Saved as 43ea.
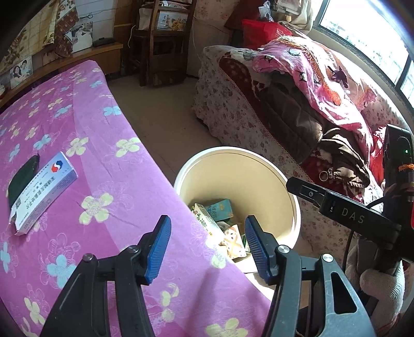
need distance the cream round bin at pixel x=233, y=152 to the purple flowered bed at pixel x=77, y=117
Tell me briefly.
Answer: 332 millimeters or so.
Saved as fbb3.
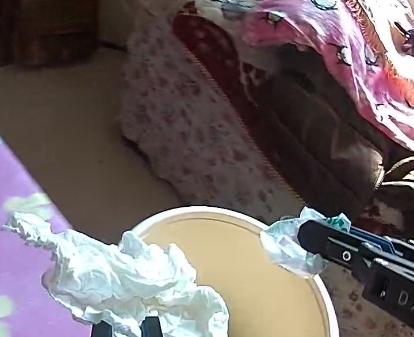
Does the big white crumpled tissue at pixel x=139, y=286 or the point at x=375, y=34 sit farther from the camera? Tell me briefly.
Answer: The point at x=375, y=34, I'd say.
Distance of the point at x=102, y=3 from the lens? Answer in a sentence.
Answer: Its depth is about 1398 millimeters.
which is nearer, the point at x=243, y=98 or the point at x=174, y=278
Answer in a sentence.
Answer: The point at x=174, y=278 is closer to the camera.
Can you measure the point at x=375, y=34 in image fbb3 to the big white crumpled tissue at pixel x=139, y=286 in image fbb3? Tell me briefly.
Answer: Estimated: 697 millimeters.
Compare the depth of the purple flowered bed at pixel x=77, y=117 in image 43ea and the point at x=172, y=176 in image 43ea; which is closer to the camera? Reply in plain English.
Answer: The purple flowered bed at pixel x=77, y=117 in image 43ea, I think.
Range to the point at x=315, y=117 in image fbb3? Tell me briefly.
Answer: 580 millimeters or so.
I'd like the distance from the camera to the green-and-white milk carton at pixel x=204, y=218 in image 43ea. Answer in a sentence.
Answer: It's about 405 millimeters away.
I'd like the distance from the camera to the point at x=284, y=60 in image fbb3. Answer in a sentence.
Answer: I'd estimate 584 millimeters.
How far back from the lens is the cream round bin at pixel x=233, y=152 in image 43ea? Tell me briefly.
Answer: Close to 355 millimeters.
